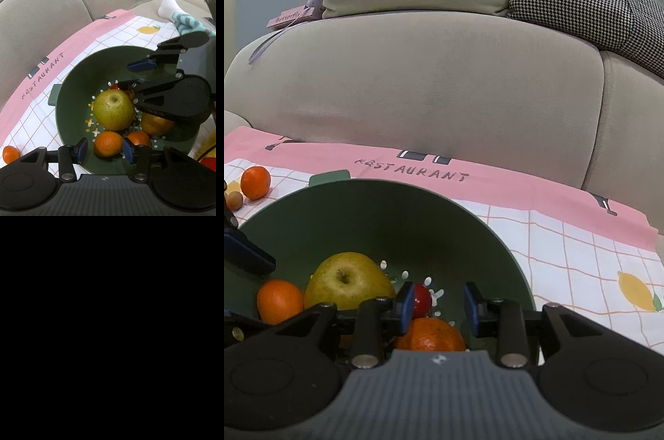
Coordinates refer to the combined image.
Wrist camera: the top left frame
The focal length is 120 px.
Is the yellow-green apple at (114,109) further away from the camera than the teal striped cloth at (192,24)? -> no
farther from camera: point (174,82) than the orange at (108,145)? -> no
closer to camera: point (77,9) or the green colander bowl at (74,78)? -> the green colander bowl at (74,78)
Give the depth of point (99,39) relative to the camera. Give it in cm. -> 30.7 centimeters
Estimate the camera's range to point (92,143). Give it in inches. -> 7.6 inches
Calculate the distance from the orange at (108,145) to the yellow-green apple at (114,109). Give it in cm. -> 5.0 centimeters
